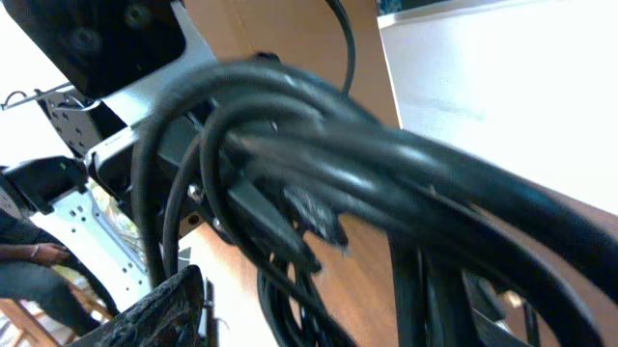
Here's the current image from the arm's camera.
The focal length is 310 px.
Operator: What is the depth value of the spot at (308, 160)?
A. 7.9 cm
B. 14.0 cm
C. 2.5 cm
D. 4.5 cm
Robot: A
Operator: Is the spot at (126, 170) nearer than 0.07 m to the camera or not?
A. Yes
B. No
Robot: B
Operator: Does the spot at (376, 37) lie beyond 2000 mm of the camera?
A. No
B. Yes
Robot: A
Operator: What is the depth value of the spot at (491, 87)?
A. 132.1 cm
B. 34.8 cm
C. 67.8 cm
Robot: C
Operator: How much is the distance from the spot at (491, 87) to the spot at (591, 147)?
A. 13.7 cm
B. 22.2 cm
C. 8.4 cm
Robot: B
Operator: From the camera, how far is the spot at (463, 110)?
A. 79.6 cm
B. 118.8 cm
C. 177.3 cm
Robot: A
